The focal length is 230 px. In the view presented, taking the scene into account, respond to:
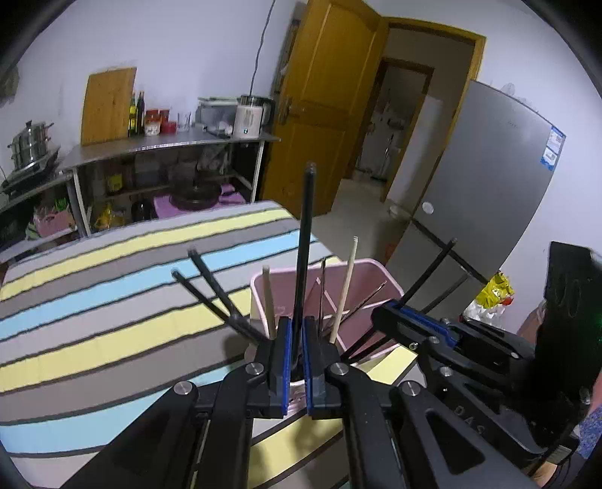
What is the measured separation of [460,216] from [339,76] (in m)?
1.216

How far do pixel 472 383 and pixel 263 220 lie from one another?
0.508 meters

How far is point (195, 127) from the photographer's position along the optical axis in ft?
3.860

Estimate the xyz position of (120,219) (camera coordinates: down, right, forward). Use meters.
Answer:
(-0.278, -1.119, 1.126)

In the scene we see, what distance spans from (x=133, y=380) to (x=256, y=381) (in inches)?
9.79

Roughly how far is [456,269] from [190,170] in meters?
1.567

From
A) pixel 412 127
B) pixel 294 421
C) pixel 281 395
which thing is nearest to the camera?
pixel 281 395

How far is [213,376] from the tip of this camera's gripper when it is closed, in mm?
185

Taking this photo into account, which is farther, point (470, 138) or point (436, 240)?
point (436, 240)

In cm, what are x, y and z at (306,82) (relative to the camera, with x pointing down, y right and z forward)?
(-111.5, 5.4, 110.7)

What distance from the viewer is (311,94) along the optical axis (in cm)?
119.2

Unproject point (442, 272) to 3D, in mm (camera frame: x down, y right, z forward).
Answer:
(45, 676, 932)

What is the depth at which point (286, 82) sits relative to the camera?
104.6 cm

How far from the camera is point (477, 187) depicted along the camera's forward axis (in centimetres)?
70.0

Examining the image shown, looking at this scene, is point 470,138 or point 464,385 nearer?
point 464,385

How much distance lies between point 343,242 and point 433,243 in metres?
0.954

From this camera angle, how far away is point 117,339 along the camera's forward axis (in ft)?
0.757

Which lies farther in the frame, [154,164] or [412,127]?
[412,127]

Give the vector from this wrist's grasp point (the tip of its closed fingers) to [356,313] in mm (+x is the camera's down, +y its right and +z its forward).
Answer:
(15, 59, 90)

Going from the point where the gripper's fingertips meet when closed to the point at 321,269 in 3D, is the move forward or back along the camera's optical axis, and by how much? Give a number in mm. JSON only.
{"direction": "forward", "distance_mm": 99}

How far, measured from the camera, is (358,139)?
2870mm

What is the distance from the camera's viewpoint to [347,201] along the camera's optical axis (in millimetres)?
2580

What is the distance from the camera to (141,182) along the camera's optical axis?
3.594ft

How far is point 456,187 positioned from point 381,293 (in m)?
0.869

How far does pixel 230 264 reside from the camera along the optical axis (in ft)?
1.296

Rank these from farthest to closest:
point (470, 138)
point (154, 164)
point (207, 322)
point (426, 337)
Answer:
point (154, 164), point (470, 138), point (207, 322), point (426, 337)

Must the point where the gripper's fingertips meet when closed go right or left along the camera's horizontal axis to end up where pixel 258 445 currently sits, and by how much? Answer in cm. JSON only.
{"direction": "left", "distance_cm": 4.3}
